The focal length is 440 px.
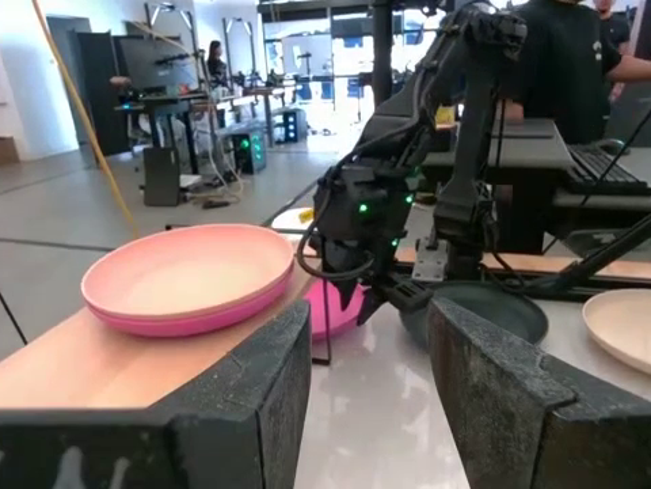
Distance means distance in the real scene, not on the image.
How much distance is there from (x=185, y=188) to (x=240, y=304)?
357.9cm

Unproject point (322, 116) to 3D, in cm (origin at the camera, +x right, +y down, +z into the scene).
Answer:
(-3.2, -129.9, 446.5)

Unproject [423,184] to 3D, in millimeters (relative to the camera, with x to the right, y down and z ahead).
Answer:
(227, -139, 1013)

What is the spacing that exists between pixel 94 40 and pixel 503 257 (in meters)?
4.966

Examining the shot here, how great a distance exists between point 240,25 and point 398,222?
15.078 feet

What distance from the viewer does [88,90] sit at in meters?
4.498

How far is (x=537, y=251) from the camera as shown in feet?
3.364

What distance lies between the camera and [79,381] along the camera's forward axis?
0.330 meters

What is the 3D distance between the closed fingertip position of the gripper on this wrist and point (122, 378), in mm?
287

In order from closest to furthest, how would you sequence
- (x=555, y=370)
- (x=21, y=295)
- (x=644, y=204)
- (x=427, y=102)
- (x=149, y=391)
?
1. (x=555, y=370)
2. (x=149, y=391)
3. (x=427, y=102)
4. (x=644, y=204)
5. (x=21, y=295)

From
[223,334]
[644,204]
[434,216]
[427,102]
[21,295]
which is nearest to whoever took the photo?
[223,334]

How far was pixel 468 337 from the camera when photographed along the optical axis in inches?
3.15

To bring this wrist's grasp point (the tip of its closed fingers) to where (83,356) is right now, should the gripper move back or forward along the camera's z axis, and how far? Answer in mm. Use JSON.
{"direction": "forward", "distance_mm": 245}

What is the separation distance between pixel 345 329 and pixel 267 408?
1.870 feet

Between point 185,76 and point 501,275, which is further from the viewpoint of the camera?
point 185,76

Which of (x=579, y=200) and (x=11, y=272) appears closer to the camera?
(x=579, y=200)

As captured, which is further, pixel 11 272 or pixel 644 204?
pixel 11 272

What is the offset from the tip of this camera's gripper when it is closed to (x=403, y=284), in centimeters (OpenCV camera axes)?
(8.4, 2.9, 42.8)

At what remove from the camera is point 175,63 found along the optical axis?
4107mm

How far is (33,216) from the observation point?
11.667 feet

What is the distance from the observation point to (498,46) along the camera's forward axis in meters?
0.577

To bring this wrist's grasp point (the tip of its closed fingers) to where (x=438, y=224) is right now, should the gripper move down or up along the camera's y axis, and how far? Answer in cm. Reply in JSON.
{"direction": "up", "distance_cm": 5.2}

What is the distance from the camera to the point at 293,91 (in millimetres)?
4468

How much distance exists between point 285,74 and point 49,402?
4540 mm

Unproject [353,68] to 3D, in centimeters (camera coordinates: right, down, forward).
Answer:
(26.9, -168.9, 422.4)

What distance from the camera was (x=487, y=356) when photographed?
0.073 metres
